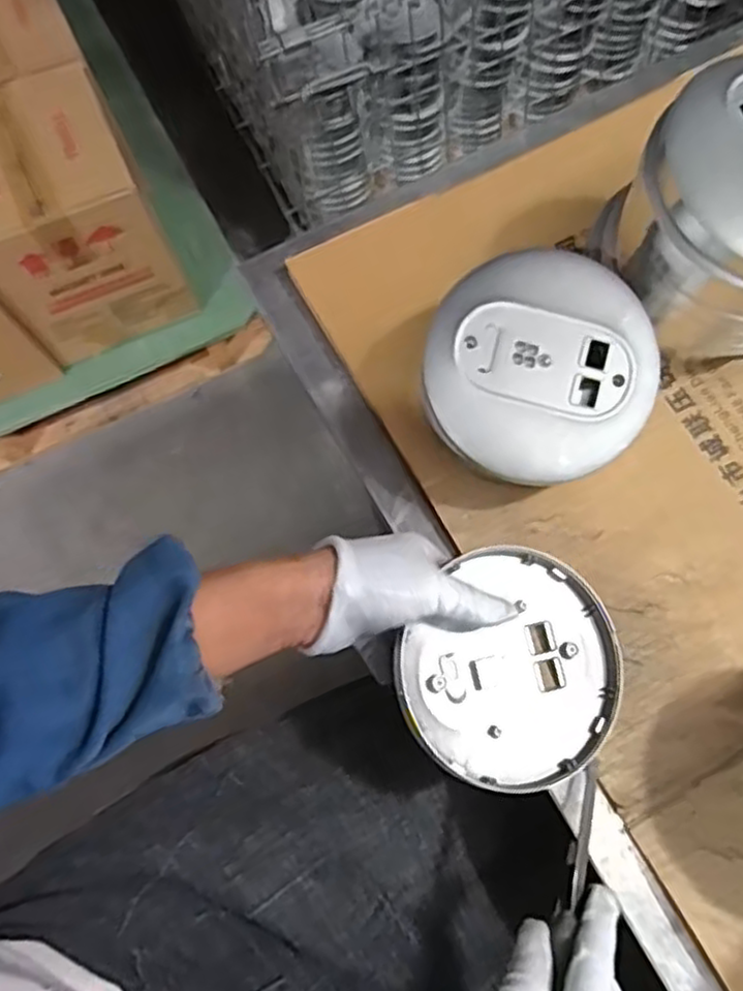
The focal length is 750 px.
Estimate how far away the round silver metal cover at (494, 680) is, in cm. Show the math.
Opposite edges: (508, 546), (508, 794)
Actual span: about 14.2 cm
Apparent span = 794 - 546 = 248 px
Depth = focal length * actual span / apparent span = 750 * 14.2 / 248 = 42.9 cm
